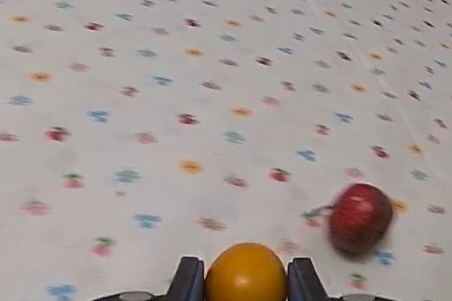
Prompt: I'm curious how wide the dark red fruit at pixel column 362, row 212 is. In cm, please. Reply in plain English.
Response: For the dark red fruit at pixel column 362, row 212, the width is 2.2 cm.

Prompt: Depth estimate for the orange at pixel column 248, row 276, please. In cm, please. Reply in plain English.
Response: The z-distance from the camera to the orange at pixel column 248, row 276 is 15.0 cm.

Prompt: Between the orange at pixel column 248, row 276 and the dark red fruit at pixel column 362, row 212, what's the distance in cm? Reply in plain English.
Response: The segment joining the orange at pixel column 248, row 276 and the dark red fruit at pixel column 362, row 212 has a length of 6.9 cm.

